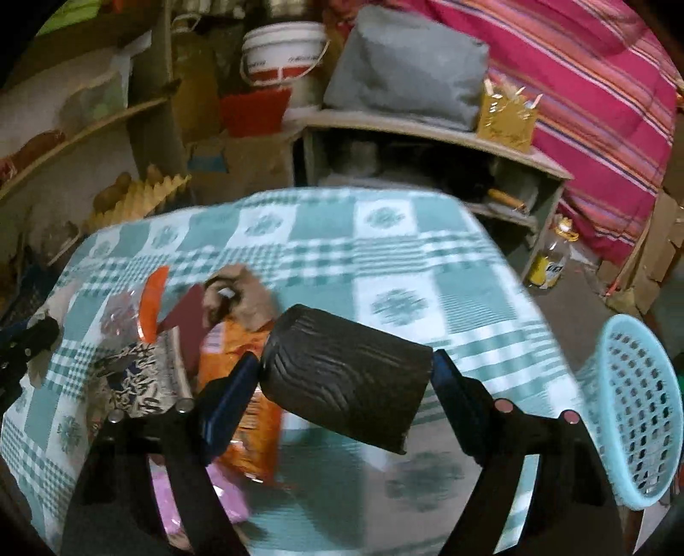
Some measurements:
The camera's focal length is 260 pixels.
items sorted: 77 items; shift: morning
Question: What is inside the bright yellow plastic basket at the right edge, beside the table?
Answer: The basket there is light blue, and it looks empty.

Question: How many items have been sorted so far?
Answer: 77 items

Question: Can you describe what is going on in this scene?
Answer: A black gripper is holding a dark ridged cup above a table with a green and white checked cloth. Crumpled wrappers lie on the left part of the table, and a light blue plastic basket is on the right. Behind the table are cluttered shelves and a pink striped cloth.

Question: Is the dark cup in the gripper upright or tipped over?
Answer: Tipped on its side

Question: Depth of the spot at (169, 93) from the viewer? Use cm.
Answer: 45.6

